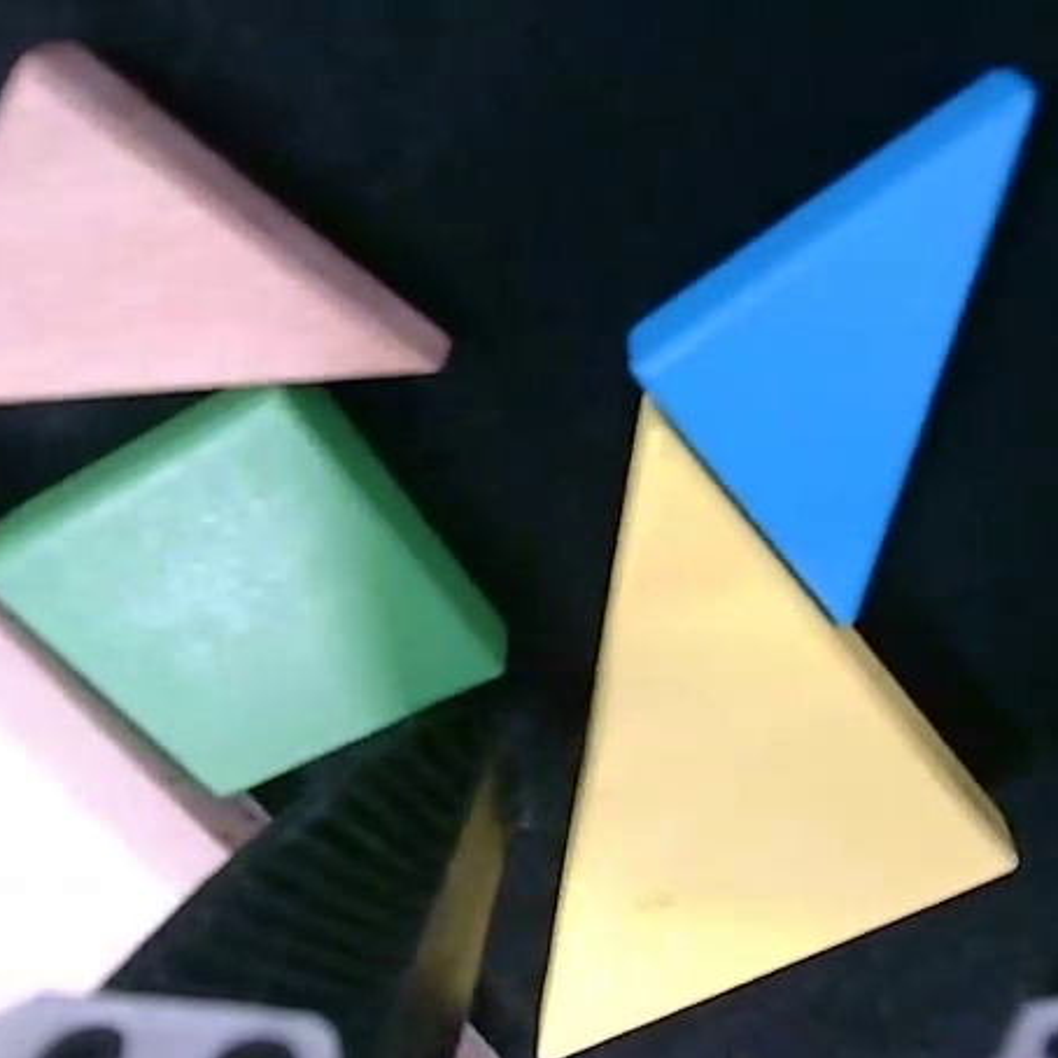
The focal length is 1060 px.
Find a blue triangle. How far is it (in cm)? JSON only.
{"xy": [830, 353], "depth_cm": 8.0}
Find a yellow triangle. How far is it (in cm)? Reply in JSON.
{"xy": [739, 795], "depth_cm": 10.9}
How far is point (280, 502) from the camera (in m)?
0.088
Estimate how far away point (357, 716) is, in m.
0.102
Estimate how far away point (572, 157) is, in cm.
7.9
